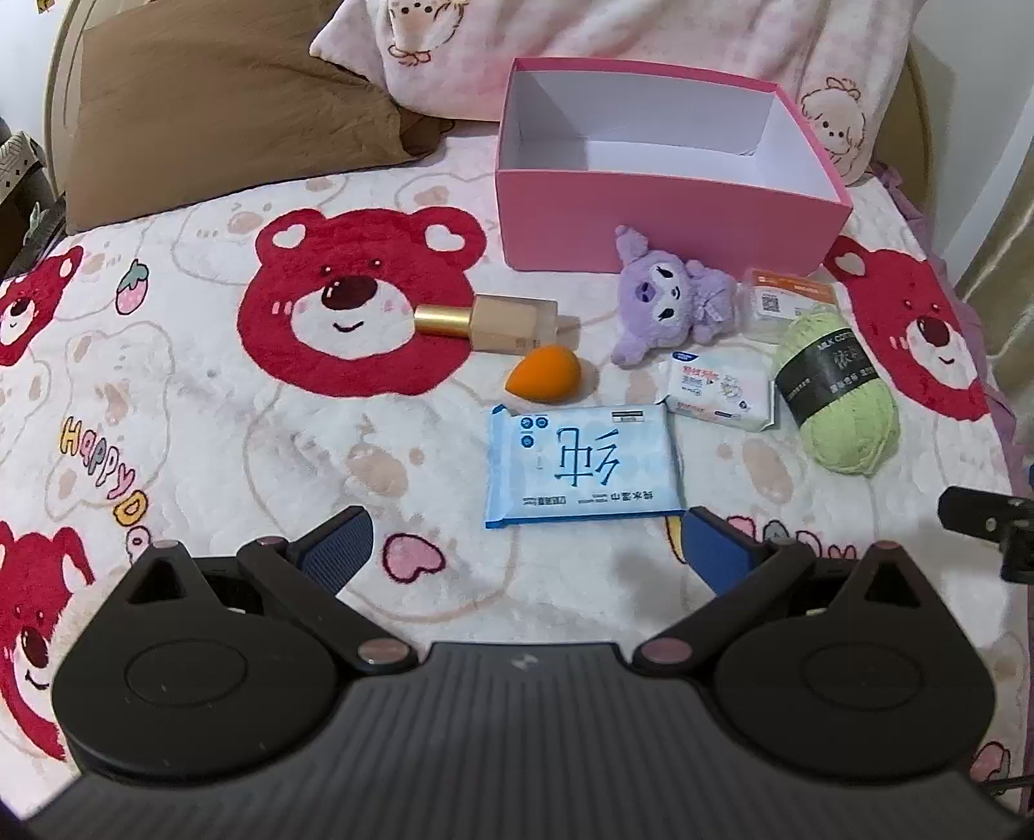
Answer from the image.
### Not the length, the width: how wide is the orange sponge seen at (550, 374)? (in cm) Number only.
5.2

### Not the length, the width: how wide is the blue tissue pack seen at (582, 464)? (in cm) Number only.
7.6

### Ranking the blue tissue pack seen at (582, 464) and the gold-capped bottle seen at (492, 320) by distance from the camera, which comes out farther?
gold-capped bottle

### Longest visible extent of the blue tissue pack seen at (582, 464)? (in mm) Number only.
124

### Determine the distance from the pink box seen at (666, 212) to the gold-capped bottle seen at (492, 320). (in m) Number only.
0.163

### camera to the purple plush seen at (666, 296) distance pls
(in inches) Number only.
13.6

